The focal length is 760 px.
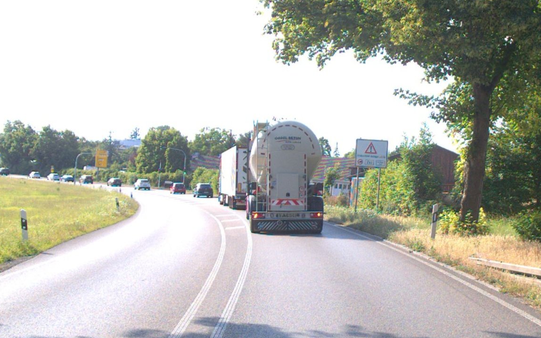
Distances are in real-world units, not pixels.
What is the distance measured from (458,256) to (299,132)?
36.6 feet

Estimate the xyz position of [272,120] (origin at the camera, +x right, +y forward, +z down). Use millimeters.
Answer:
(81, 26211, -1581)

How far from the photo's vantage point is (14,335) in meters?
8.15

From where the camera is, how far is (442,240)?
18.4 m

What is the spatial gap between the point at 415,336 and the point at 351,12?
406 inches

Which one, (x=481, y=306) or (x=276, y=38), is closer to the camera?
(x=481, y=306)

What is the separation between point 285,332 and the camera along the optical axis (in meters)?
8.19

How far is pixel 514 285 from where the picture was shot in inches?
459

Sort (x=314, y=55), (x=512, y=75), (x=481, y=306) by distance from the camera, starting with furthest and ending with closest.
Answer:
1. (x=314, y=55)
2. (x=512, y=75)
3. (x=481, y=306)

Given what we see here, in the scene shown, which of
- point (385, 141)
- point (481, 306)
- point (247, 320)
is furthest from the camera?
point (385, 141)

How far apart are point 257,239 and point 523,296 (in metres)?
13.0

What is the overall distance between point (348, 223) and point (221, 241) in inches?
420

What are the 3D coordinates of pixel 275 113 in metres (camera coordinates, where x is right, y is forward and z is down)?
(0.19, 26.26, -1.81)

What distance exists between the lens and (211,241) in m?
22.1

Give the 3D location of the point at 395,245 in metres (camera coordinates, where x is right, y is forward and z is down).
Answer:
(3.41, 20.53, 1.99)

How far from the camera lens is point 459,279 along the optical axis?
42.7ft

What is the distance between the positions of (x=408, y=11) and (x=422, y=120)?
19732 millimetres

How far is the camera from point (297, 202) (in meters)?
25.7

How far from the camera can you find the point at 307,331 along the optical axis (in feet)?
27.0

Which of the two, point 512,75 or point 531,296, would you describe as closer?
point 531,296

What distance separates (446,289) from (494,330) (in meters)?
3.51

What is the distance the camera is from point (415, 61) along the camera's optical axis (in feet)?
67.5
